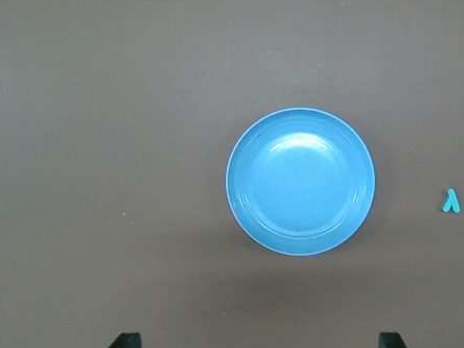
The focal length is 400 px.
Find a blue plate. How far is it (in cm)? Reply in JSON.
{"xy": [300, 179], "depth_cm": 55.0}
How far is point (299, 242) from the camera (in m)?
0.554
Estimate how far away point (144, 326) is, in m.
0.590
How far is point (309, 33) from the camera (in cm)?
53.5
